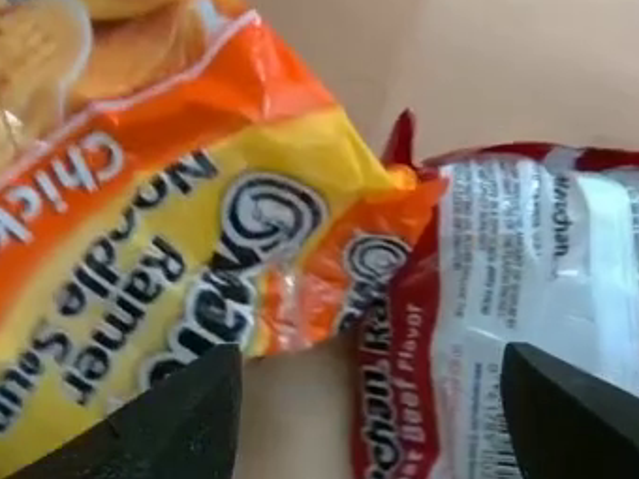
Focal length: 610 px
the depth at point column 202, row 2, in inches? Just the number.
4.2
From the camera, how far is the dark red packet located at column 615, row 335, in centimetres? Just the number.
12.4
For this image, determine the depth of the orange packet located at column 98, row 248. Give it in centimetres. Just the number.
10.8
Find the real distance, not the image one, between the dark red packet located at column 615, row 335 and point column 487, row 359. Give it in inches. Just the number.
1.0
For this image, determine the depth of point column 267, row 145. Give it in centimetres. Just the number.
10.6
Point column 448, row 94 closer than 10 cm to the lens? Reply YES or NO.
NO.
